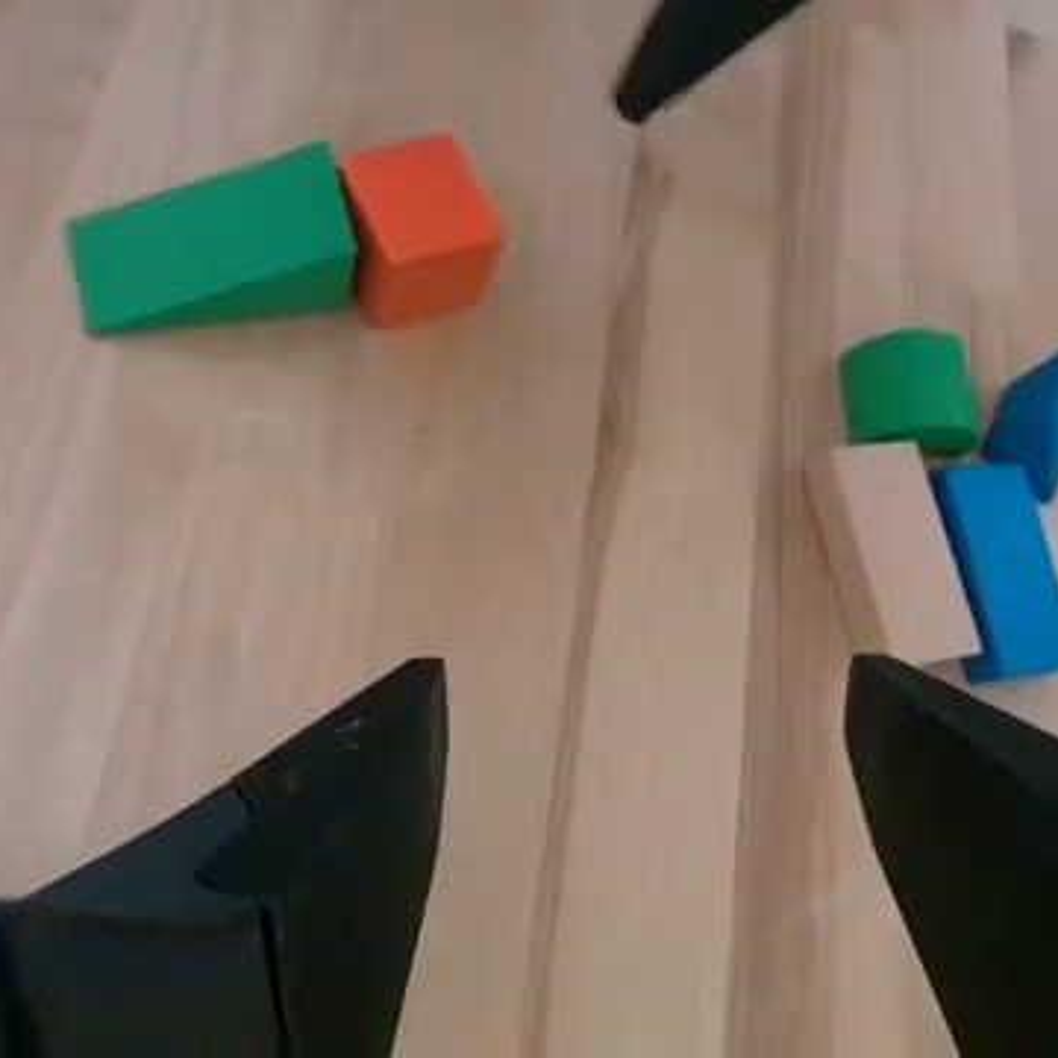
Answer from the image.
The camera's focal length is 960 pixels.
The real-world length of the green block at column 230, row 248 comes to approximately six centimetres.
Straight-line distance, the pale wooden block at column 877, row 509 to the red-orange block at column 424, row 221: fourteen centimetres.
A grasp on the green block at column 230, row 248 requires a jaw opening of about three centimetres.
